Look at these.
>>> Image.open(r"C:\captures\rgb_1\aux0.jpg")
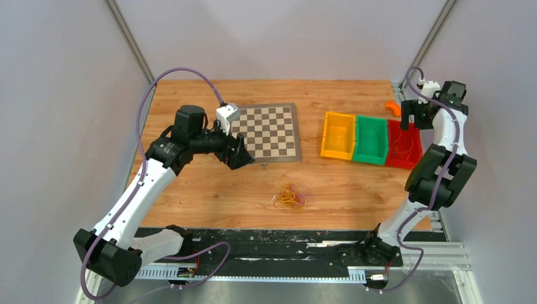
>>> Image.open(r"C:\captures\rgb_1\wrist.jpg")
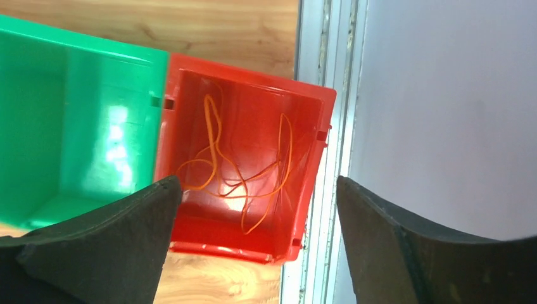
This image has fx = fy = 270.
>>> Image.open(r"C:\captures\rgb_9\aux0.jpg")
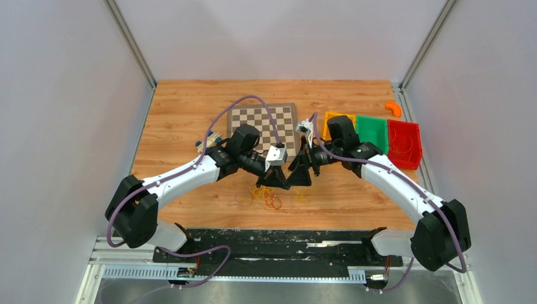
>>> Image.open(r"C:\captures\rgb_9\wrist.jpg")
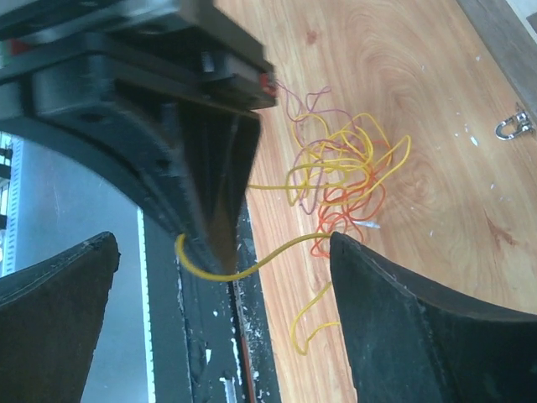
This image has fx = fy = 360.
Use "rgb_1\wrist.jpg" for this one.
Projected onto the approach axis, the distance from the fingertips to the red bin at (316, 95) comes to 2.9 in.
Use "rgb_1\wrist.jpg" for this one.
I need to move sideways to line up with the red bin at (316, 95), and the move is 1.7 in to the right.
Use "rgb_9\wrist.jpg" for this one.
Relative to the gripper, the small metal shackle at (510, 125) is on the right.
